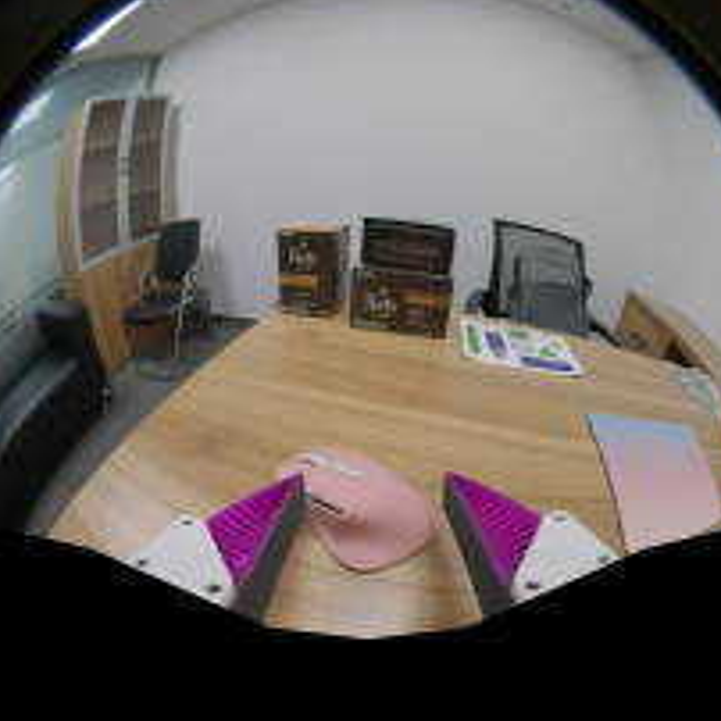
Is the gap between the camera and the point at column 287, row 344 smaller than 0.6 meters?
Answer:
yes
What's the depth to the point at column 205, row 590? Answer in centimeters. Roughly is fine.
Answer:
Depth: 6 centimeters.
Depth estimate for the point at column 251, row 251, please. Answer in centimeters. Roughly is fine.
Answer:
Somewhere near 188 centimeters.
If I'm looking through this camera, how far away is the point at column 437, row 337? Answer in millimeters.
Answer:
466 millimeters, roughly.
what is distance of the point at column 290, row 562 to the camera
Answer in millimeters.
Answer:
It's roughly 180 millimeters from the lens.
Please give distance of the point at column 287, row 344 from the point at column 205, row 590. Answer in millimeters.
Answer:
About 397 millimeters apart.
